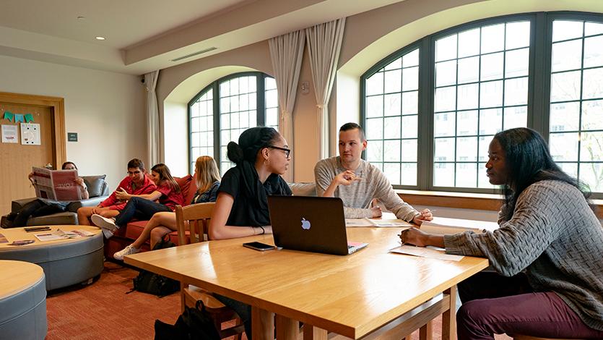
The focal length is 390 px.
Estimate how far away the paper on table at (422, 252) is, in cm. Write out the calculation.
Edges: (393, 248), (463, 257)
Actual span ≈ 26.4 cm
Span in pixels = √((463 - 393)² + (257 - 248)²) = 71 px
Distance = focal length × actual span / span in pixels = 390 × 26.4 / 71 = 145.0 cm
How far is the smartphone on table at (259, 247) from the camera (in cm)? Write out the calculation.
Edges: (244, 243), (272, 249)
Actual span ≈ 11.7 cm
Span in pixels = √((272 - 244)² + (249 - 243)²) = 29 px
Distance = focal length × actual span / span in pixels = 390 × 11.7 / 29 = 157.3 cm
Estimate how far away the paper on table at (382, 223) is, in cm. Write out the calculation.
Edges: (345, 223), (410, 224)
Actual span ≈ 35.0 cm
Span in pixels = √((410 - 345)² + (224 - 223)²) = 65 px
Distance = focal length × actual span / span in pixels = 390 × 35.0 / 65 = 210.0 cm
